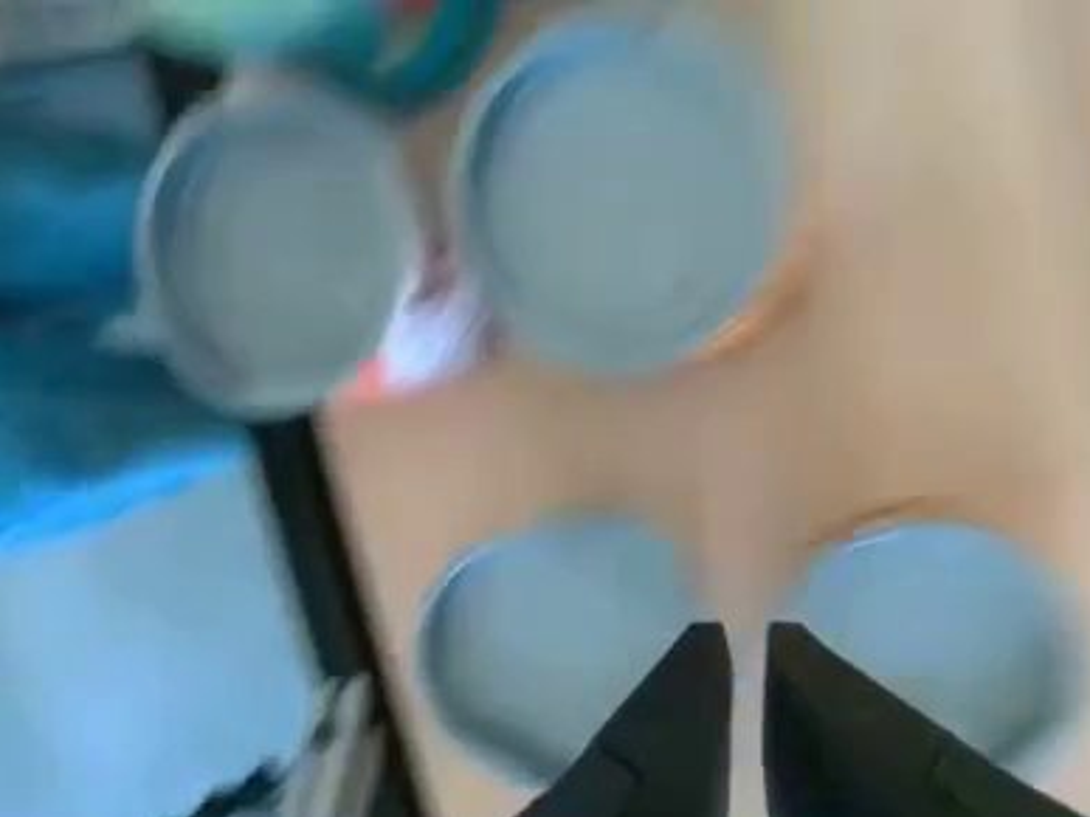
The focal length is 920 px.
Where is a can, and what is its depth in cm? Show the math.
Position in the image: (621, 187)
Endpoints: (452, 206), (792, 182)
Apparent span = sqrt((792 - 452)**2 + (206 - 182)**2) = 341 px
True span ~ 6.4 cm
Depth = focal length * true span / apparent span = 920 * 6.4 / 341 = 17.3 cm
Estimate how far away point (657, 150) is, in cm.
16.5
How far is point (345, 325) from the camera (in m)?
0.187
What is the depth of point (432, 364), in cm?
21.4
